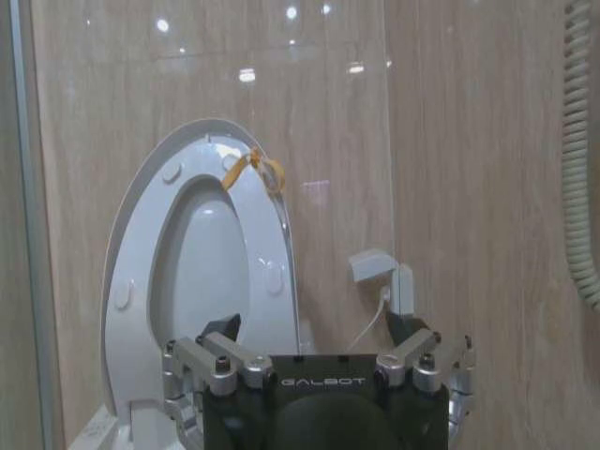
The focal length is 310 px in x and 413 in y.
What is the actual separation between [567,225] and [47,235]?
1.215 m

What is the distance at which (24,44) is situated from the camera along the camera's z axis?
0.899m

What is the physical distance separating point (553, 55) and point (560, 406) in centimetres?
29.5

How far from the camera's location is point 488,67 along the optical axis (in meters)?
0.445

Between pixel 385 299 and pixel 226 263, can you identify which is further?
pixel 385 299

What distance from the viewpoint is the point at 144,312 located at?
570 mm

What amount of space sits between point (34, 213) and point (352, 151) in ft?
3.154

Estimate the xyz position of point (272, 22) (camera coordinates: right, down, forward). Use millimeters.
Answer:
(-94, -459, 911)

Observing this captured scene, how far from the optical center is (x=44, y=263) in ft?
2.997

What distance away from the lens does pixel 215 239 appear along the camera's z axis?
2.123 ft

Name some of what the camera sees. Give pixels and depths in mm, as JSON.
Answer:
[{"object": "lid", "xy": [202, 150], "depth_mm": 643}]

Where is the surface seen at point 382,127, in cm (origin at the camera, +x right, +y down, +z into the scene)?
(24.0, -22.6, 92.3)

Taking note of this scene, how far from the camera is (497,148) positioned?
1.417 ft

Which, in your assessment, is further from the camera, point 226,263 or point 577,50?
point 226,263

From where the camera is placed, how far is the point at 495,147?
1.432 ft

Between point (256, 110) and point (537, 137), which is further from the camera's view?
point (256, 110)

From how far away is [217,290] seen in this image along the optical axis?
636 millimetres

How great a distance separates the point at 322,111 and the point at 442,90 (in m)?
0.403
